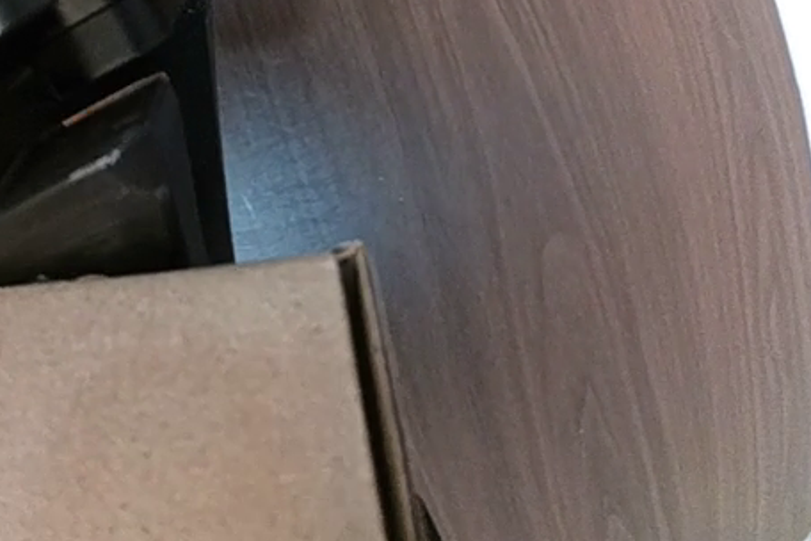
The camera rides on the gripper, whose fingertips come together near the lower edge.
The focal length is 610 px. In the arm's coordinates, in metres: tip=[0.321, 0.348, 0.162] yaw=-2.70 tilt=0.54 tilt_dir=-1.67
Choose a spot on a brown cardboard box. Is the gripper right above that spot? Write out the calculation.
Brown cardboard box: pixel (146, 449)
Where the gripper would land: (263, 348)
Error right in the picture: about -0.033 m
Error up in the picture: about 0.028 m (measured parallel to the ground, though from here the point appears below the landing spot)
Picture right, in the arm's axes = (cos(yaw), sin(yaw)) = (cos(-2.70), sin(-2.70)) = (-0.904, -0.427)
Picture up, in the arm's axes = (-sin(yaw), cos(yaw)) = (0.427, -0.904)
Move = error right * picture right + error up * picture up = -0.033 * (-0.904, -0.427) + 0.028 * (0.427, -0.904) = (0.042, -0.011) m
Target = tip + move = (0.321, 0.348) + (0.042, -0.011) = (0.363, 0.337) m
Distance to move = sqrt(0.042^2 + (-0.011)^2) = 0.043 m
Lined up (within 0.02 m)? 0.043 >= 0.02, so no
